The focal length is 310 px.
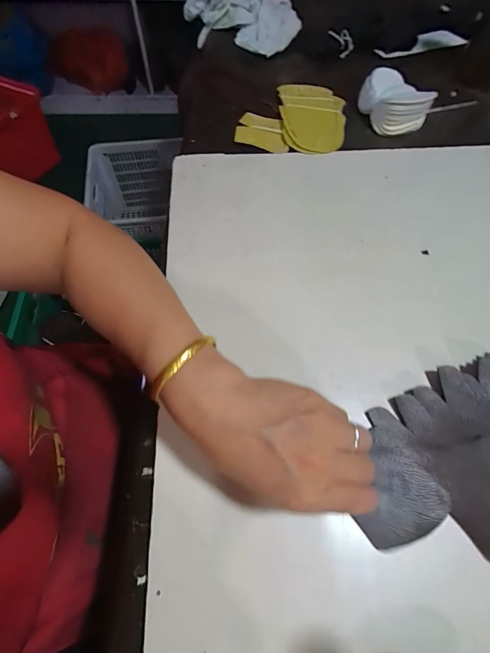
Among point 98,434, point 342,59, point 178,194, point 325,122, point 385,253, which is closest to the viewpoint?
point 98,434

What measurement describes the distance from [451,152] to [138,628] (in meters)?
0.661

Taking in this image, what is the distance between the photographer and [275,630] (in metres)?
0.212

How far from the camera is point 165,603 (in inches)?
8.50

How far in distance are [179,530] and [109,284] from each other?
0.195 metres

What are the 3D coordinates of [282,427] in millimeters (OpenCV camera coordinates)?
(24, 64, 197)

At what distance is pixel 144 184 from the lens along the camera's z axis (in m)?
1.336

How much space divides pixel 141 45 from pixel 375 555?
229.4cm

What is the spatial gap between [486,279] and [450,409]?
0.612 feet

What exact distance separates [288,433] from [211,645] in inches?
6.06

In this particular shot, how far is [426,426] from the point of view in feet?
0.892

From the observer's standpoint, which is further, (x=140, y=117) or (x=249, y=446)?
(x=140, y=117)

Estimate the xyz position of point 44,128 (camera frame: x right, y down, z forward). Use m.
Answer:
(-1.002, -0.990, 1.555)

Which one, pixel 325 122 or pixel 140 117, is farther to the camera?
pixel 140 117

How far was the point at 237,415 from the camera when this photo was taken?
0.199m

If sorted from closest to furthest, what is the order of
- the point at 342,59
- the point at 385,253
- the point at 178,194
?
the point at 385,253 < the point at 178,194 < the point at 342,59

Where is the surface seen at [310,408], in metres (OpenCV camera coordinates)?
(0.043, 0.054, 0.205)

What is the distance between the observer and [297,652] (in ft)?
0.679

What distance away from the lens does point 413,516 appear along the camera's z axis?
24.4 cm

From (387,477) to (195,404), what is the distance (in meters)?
0.176

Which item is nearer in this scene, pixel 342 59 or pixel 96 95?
pixel 342 59

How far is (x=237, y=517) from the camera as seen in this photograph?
0.786ft

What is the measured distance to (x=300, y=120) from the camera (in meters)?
0.504
